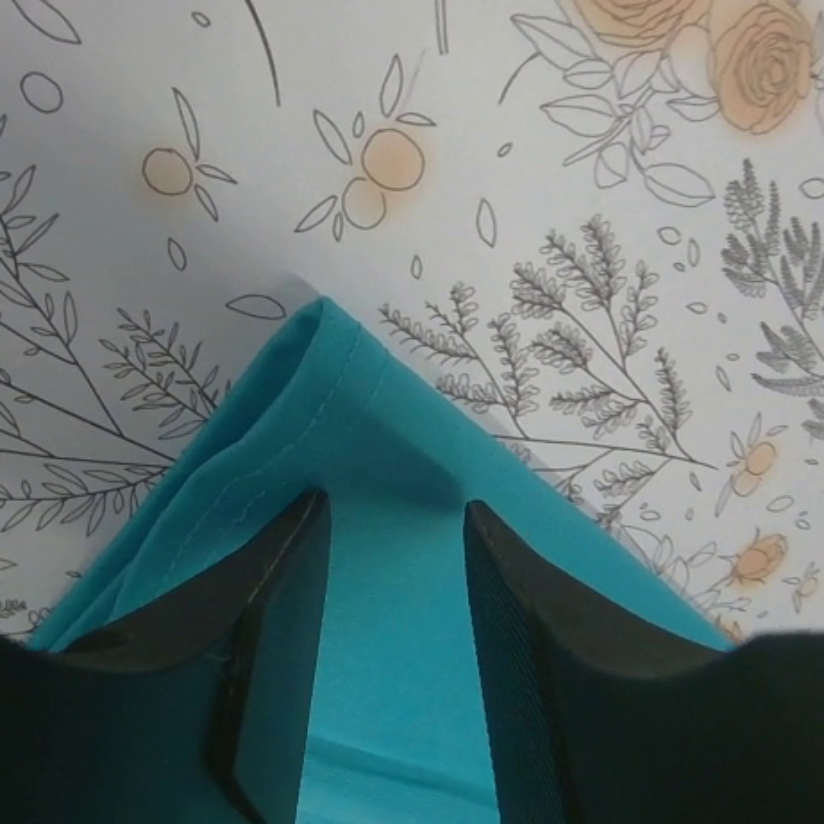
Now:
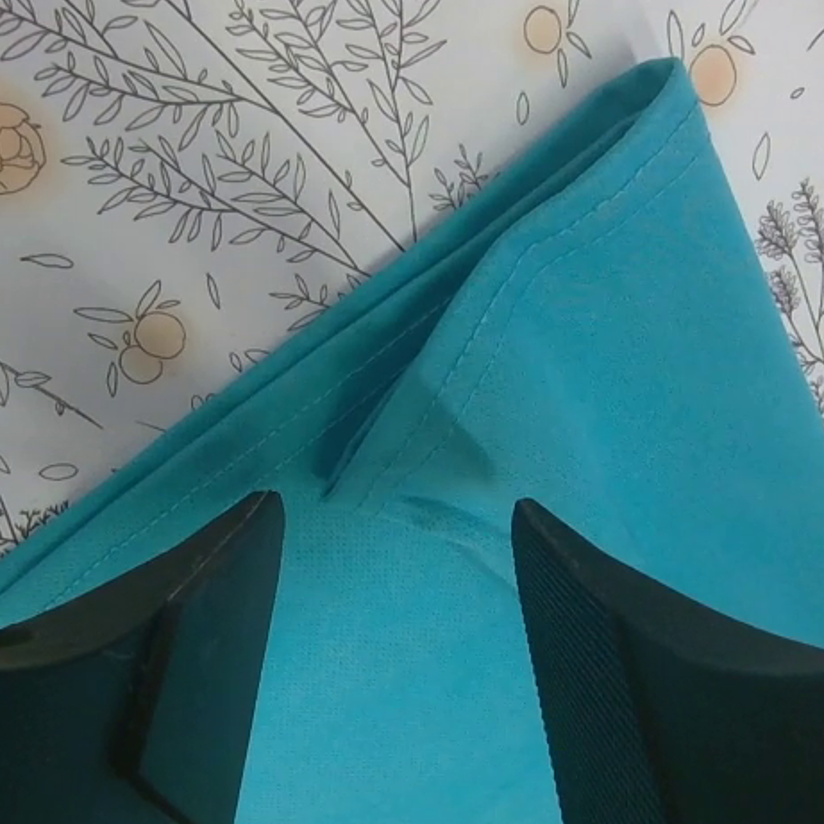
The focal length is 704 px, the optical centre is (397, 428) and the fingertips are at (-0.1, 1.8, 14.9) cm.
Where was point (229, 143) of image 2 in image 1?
out of view
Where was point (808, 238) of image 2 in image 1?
[578, 287]
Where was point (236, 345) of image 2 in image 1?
out of view
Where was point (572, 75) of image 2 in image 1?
[222, 209]
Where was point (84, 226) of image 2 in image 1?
out of view
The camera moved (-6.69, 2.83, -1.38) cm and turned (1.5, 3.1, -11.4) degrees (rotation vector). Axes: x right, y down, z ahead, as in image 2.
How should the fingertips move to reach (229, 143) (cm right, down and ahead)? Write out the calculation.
In image 1: out of view, so can't triangulate
Depth ≈ 13.1 cm
Right of the camera = (x − centre x) × depth ÷ focal length = (229 − 397) × 13.1 ÷ 704 = -3.1 cm
Down from the camera = (y − centre y) × depth ÷ focal length = (143 − 428) × 13.1 ÷ 704 = -5.3 cm
Offset = (right, down, depth) − fingertips = (-3.1, -5.3, 13.1) − (-0.1, 1.8, 14.9) = (-3.0, -7.1, -1.8) cm
Would the fingertips close on that exact spot? no
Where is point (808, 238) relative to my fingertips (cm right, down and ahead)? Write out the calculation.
In image 1: (578, 287)
Lens distortion: small
Corrected for the turn = (578, 287) rotated by (-1.5, -3.1, 11.4) degrees = (559, 342)
Disparity in x = 559 − 808 = -249 px
Pixels from centre = 559 − 397 = 162 px
Depth = (focal length × move right − pixels from centre × move ahead) ÷ disparity = (704 × (-6.69) − 162 × (-1.38)) ÷ (-249) = (-4709.76 − (-223.56)) ÷ (-249) = -4486.2 ÷ (-249) = 18.0 cm
Right of the camera ≈ 10.7 cm
Down from the camera ≈ -4.9 cm
Offset = (right, down, depth) − fingertips = (10.7, -4.9, 18.0) − (-0.1, 1.8, 14.9) = (10.8, -6.7, 3.1) cm
Would the fingertips close on that exact spot? no
